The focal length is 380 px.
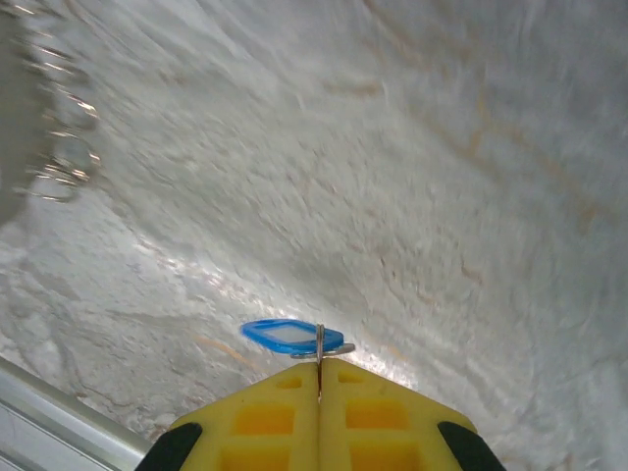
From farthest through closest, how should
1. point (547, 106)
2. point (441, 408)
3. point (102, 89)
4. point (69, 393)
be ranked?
point (69, 393) > point (102, 89) > point (547, 106) > point (441, 408)

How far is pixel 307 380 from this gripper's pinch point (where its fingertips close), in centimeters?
1.5

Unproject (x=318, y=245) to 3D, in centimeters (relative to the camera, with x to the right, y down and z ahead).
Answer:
(0.1, 0.4, 16.7)

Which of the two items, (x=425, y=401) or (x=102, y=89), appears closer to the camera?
(x=425, y=401)

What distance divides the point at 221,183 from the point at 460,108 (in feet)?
0.35

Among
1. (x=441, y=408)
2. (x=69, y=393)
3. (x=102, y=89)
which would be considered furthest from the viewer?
(x=69, y=393)

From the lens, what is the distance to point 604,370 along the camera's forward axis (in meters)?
0.15

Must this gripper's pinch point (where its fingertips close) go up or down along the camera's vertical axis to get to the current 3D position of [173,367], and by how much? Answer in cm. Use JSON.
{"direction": "down", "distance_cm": 2.9}

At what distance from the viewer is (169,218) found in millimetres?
177

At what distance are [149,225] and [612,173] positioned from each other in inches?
7.70

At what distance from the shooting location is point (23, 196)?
188 millimetres

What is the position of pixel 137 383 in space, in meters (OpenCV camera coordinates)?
(-0.089, 0.074, 0.190)

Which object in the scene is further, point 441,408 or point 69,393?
point 69,393

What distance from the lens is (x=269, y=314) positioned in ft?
0.57

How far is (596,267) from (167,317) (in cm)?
18.7

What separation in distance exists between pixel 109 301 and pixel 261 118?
0.12 meters

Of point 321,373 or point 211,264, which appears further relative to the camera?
point 211,264

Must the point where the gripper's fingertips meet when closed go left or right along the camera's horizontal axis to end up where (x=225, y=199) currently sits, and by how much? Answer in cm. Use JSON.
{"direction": "left", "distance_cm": 4.1}

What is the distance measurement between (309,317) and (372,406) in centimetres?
10.2

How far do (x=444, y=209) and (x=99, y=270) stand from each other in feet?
0.54

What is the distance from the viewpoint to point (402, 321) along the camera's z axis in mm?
165

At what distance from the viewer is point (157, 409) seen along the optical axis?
190mm

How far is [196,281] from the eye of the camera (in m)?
0.18

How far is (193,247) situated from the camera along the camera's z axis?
0.18 m

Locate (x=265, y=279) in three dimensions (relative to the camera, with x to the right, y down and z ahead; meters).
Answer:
(-0.022, 0.019, 0.173)

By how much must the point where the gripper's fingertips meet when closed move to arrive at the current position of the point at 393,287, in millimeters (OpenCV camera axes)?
(33, -13, 71)

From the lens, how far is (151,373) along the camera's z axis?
18.8cm
